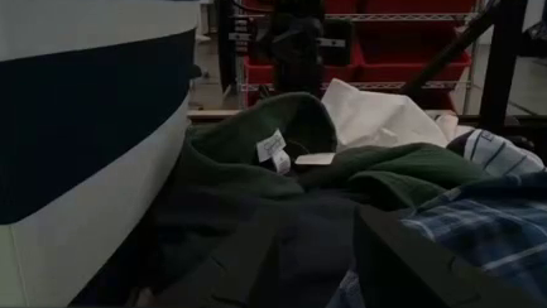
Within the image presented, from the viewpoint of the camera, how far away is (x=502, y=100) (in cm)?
73.9

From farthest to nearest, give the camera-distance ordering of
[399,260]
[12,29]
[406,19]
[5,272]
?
[406,19], [5,272], [12,29], [399,260]

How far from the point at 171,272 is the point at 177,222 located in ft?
0.114

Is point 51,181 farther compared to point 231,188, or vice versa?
point 231,188

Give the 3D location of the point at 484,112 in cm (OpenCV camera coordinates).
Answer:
(39.5, -7.7, 75.3)

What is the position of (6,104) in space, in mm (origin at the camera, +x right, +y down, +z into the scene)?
(-99, -19, 153)

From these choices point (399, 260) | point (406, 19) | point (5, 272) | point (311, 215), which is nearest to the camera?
point (399, 260)

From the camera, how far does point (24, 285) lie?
182 mm

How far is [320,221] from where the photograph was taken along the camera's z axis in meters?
0.269

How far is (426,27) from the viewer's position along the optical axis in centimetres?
218.7

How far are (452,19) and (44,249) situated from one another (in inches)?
91.61

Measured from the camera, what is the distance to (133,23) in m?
0.216

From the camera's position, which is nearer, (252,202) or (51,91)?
(51,91)

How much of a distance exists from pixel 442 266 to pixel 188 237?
0.229 meters

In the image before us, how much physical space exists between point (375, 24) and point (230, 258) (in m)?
2.286

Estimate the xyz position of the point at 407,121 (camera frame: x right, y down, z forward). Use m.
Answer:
(0.198, -0.048, 0.600)

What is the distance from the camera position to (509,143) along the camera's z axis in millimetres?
369

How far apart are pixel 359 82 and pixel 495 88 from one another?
4.663 ft

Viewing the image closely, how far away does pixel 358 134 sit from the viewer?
0.574 metres

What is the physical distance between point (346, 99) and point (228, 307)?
22.09 inches

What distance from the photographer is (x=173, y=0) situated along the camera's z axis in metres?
0.259

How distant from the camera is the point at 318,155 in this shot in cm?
41.1
